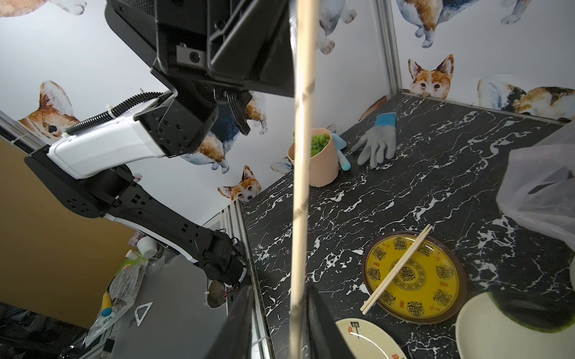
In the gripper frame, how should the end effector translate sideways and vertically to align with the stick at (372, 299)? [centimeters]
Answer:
right 15.3 centimeters, down 23.4 centimeters
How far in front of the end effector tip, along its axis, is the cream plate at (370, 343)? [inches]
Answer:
about 4.7 inches
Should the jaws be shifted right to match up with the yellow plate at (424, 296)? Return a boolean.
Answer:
true
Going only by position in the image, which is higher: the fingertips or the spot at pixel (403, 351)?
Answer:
the fingertips
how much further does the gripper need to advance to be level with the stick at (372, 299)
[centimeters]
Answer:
about 16.3 centimeters
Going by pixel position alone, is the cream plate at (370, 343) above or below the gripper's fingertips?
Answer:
below
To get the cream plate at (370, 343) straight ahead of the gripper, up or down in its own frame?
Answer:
down
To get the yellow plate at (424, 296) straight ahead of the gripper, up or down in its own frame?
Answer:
down
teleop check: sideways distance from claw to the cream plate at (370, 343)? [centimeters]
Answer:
right 14.0 centimeters
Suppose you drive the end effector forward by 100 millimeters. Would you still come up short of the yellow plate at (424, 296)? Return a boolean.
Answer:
true
